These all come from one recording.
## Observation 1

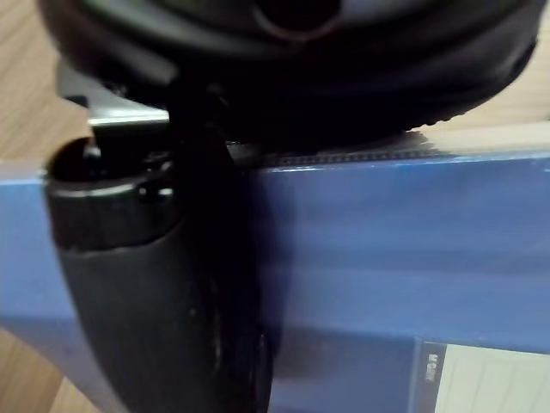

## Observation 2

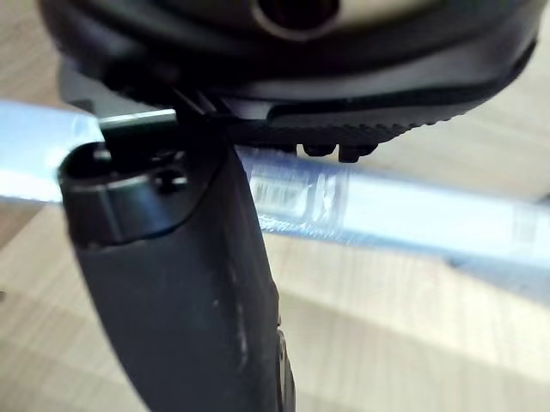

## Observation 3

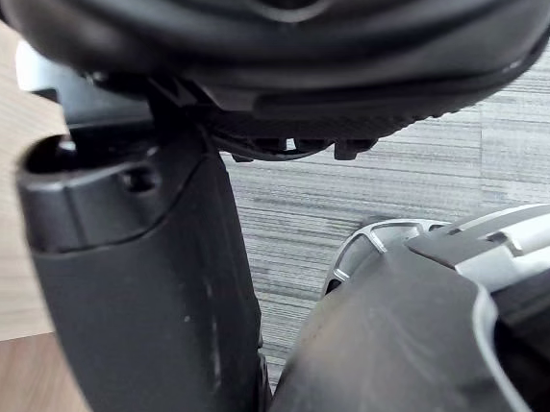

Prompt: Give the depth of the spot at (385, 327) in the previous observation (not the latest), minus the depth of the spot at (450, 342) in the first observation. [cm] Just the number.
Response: 21.0

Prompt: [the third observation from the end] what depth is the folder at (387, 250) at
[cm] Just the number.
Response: 6.9

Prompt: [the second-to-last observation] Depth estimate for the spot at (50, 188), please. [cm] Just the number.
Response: 8.9

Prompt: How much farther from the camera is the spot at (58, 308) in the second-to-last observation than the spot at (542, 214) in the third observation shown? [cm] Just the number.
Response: 10.5

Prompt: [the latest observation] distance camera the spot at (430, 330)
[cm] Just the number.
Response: 7.1

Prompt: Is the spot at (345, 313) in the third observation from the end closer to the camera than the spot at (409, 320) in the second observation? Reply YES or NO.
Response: YES

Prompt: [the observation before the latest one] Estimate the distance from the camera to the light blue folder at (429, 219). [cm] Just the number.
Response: 8.6

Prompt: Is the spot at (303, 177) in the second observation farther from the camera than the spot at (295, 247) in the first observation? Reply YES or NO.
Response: YES

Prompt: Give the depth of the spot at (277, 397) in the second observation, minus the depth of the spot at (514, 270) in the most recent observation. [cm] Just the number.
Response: -3.4

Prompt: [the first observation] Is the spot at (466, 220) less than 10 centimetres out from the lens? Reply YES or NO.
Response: YES

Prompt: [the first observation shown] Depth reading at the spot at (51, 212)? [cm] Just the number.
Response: 4.3

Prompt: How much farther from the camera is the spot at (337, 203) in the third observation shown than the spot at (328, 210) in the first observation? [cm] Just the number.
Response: 52.4

